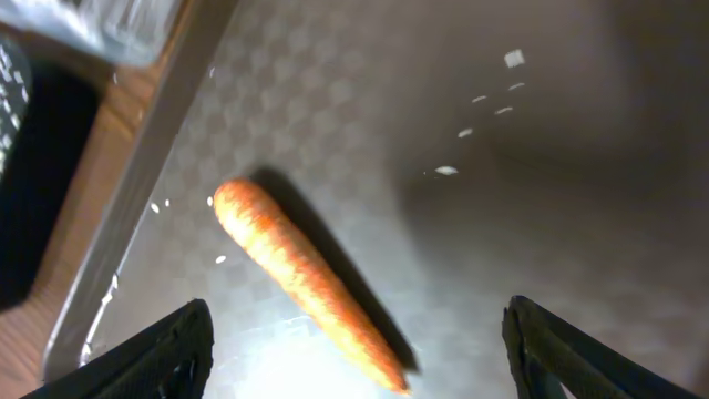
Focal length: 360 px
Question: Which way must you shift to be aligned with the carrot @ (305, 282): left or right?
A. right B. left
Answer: B

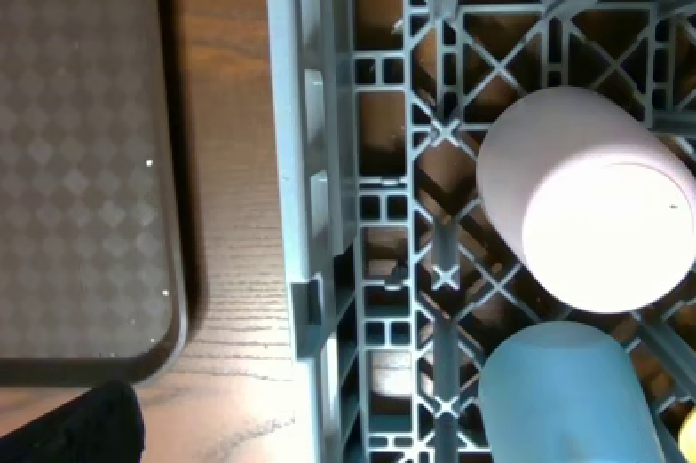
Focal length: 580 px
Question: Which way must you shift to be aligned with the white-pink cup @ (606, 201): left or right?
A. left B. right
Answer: B

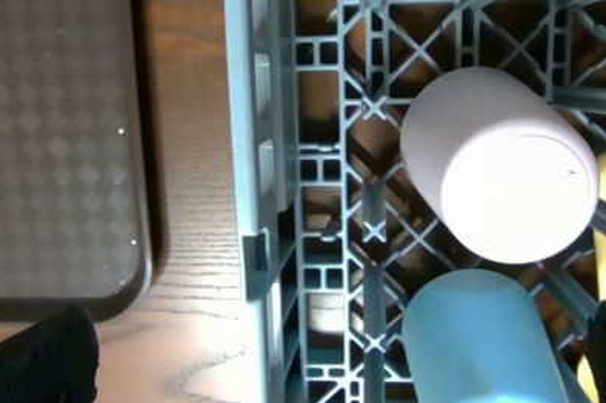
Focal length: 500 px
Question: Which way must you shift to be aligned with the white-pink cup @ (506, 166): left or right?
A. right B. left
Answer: A

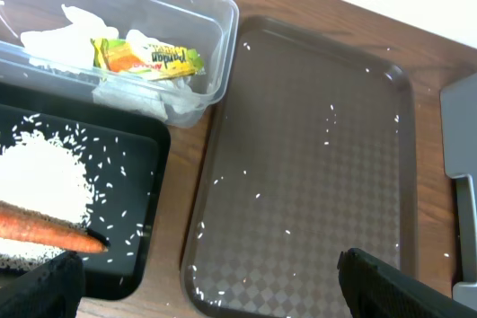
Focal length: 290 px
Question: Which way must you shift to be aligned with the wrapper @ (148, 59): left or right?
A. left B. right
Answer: A

